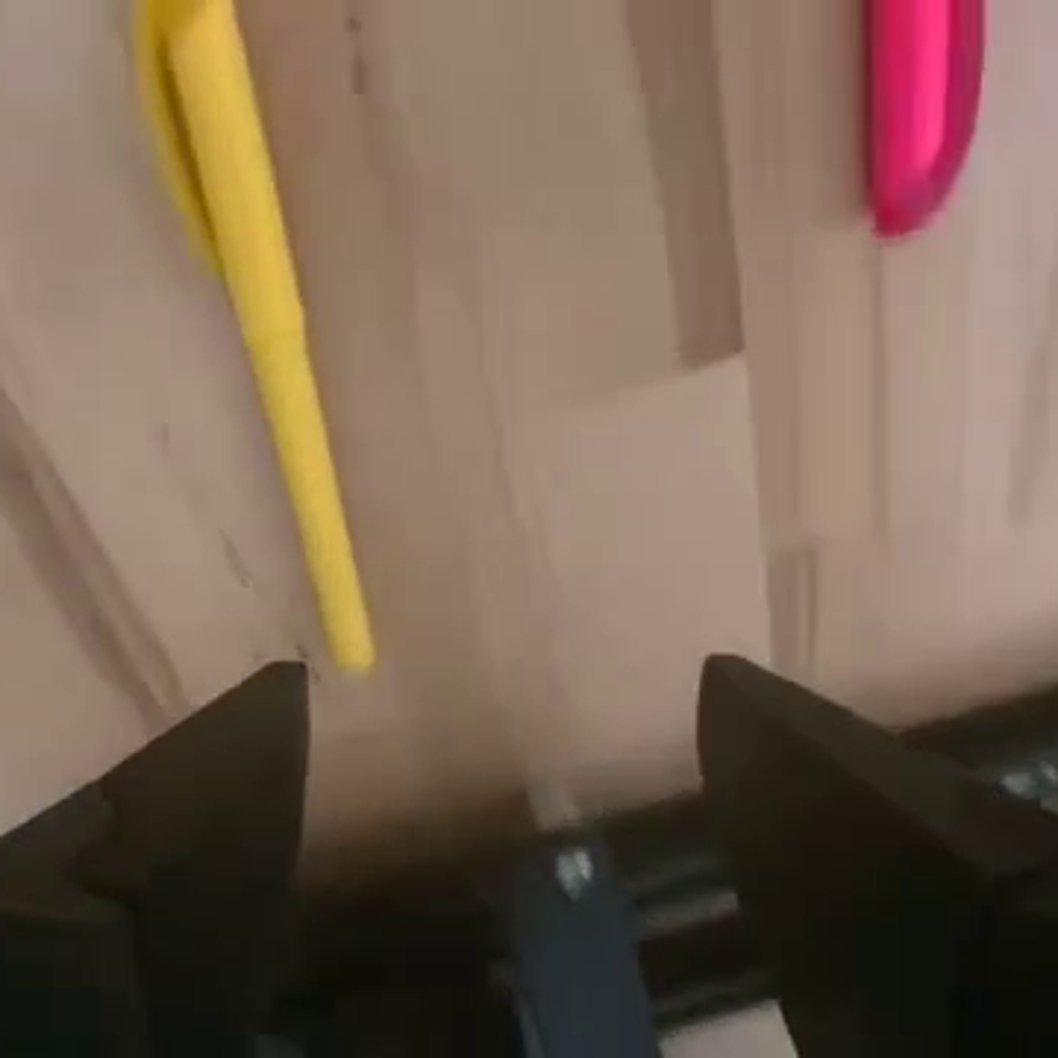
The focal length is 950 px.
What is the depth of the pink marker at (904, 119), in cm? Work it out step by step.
Real size ≈ 1.7 cm
Edges: (865, 119), (974, 119)
Size in pixels = 974 - 865 = 109 px
Depth = focal length * real size / size in pixels = 950 * 1.7 / 109 = 14.8 cm
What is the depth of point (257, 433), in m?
0.182
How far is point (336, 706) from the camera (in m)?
0.217
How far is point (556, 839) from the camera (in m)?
0.218
